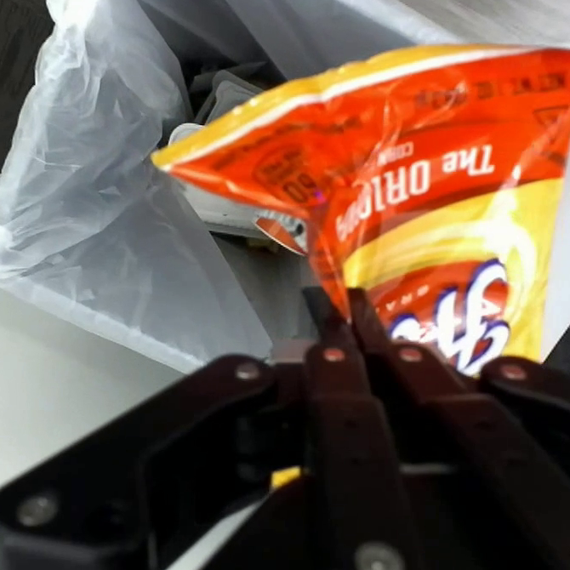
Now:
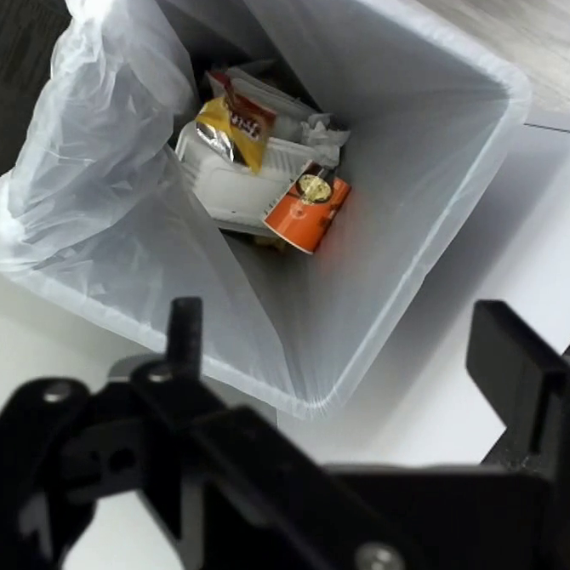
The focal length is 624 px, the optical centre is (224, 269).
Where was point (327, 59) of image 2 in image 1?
[314, 61]
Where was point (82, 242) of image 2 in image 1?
[70, 248]
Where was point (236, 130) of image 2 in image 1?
hidden
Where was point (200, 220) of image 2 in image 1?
[190, 224]
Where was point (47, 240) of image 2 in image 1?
[34, 247]
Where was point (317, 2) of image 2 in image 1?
[301, 3]
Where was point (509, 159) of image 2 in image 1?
hidden
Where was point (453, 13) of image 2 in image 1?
[442, 12]
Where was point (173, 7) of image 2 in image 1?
[158, 11]
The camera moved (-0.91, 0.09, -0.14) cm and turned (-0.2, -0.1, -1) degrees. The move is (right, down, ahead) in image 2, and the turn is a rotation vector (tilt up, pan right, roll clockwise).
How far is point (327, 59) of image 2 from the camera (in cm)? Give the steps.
Same point in image 1: (314, 61)
Lens distortion: small
With the camera's turn undone = (314, 61) rotated by (0.2, 0.1, 1) degrees = (319, 60)
Shift in x = 319 - 327 = -8 px, too small to triangulate
Depth by eye: about 70.2 cm
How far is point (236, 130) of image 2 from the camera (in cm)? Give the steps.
Same point in image 1: hidden, so can't triangulate
Depth by eye: about 88.4 cm
